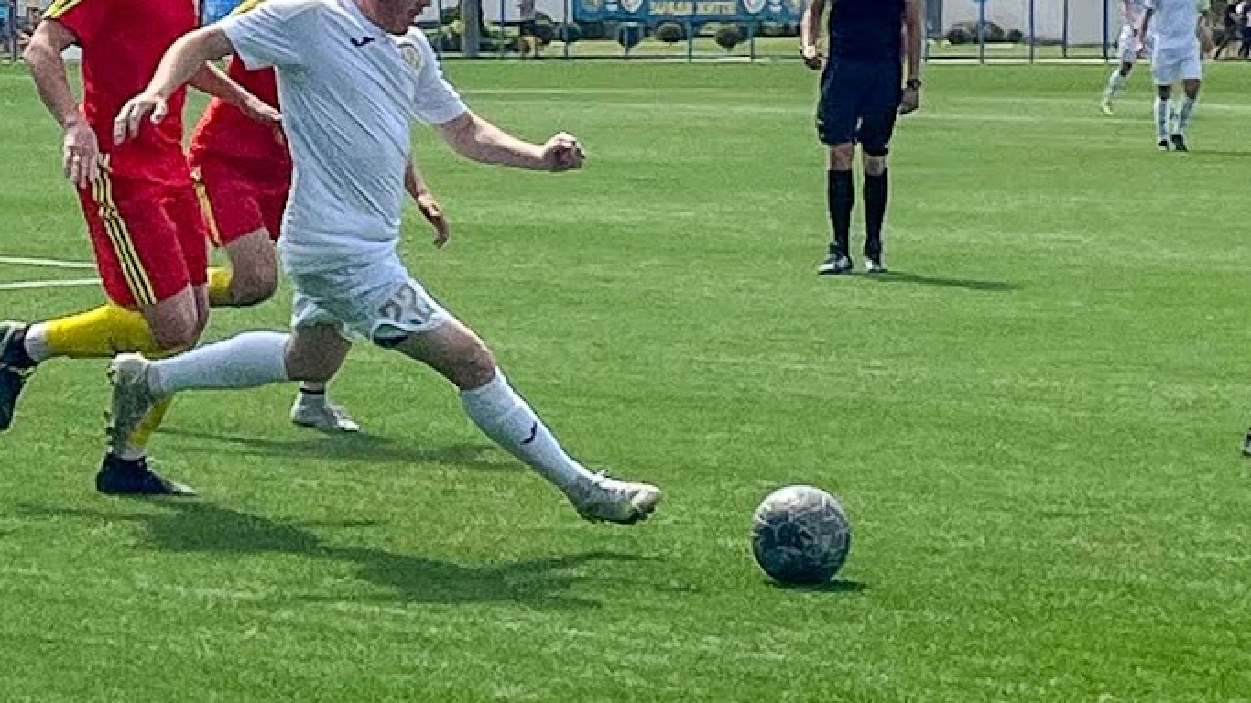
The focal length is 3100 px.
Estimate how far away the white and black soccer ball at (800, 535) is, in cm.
825.8
